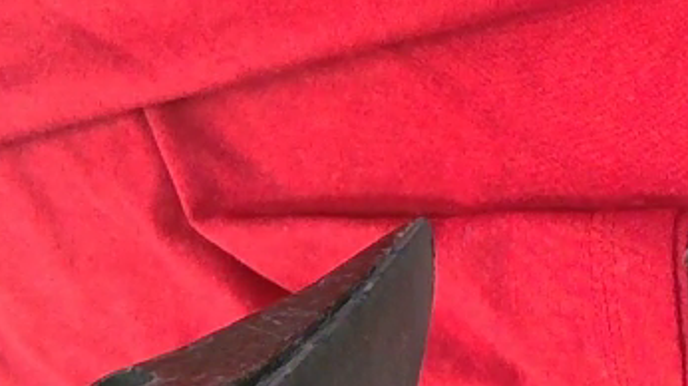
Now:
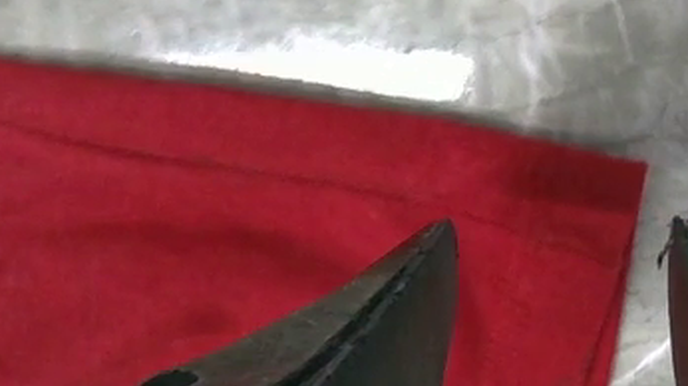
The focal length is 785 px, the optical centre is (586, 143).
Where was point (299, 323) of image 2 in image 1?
on the gripper
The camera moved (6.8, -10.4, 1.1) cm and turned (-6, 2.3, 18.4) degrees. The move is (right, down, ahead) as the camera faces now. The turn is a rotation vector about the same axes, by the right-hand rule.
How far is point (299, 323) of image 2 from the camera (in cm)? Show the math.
Same point in image 1: it moves with the camera, so can't triangulate
Estimated depth ≈ 9.6 cm
